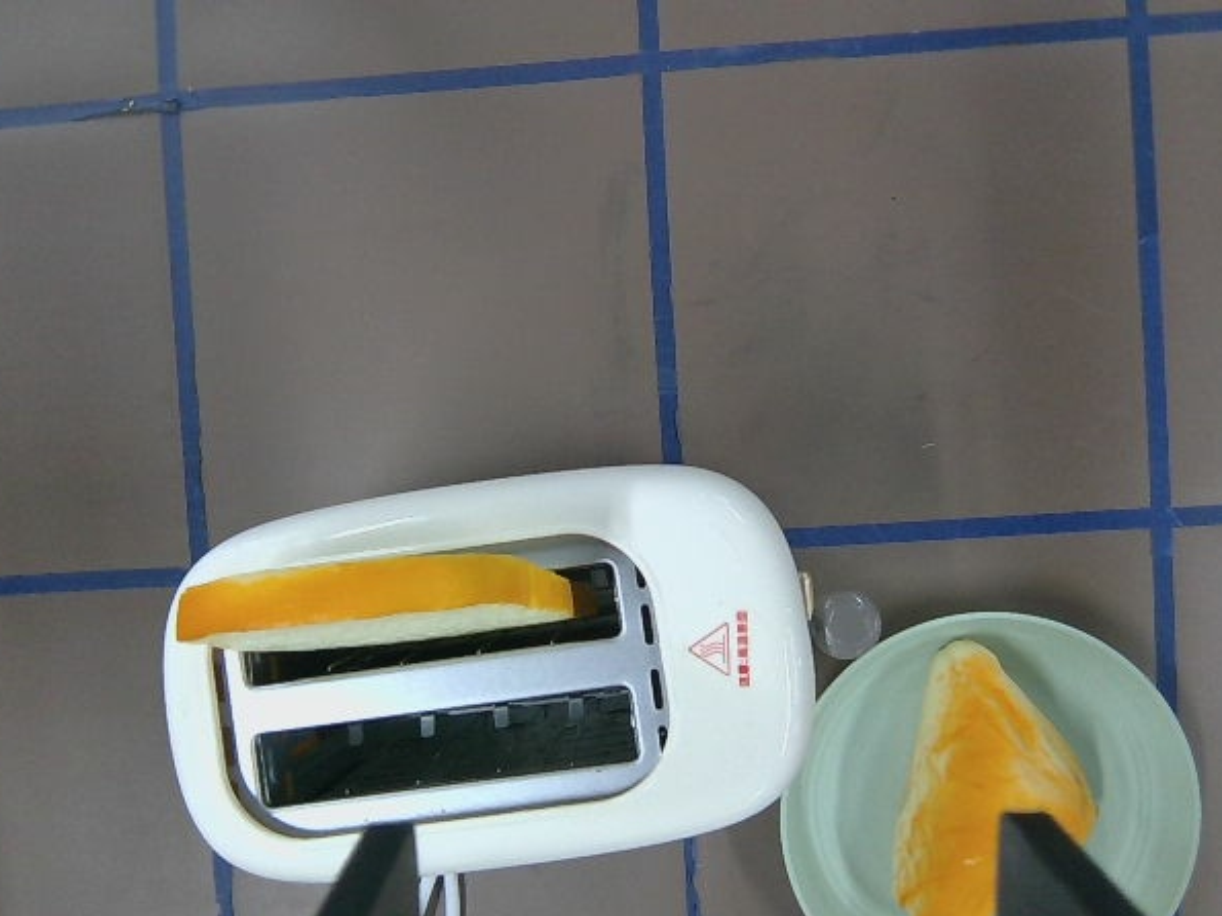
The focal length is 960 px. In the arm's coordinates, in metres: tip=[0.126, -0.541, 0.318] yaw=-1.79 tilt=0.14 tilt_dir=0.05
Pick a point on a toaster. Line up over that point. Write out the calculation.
Toaster: pixel (641, 719)
Where the gripper would land: (686, 677)
Offset right in the image ~ -0.015 m
Offset up in the image ~ -0.014 m
Image right, in the arm's axes = (cos(yaw), sin(yaw)) = (cos(-1.79), sin(-1.79)) = (-0.217, -0.976)
Image up, in the arm's axes = (-sin(yaw), cos(yaw)) = (0.976, -0.217)
Move = offset right * image right + offset up * image up = -0.015 * (-0.217, -0.976) + (-0.014) * (0.976, -0.217) = (-0.010, 0.018) m
Target = tip + move = (0.126, -0.541) + (-0.010, 0.018) = (0.116, -0.523) m
Length of the move = sqrt((-0.010)**2 + 0.018**2) = 0.021 m
Lined up to begin with (within 0.02 m)? 0.021 >= 0.02, so no
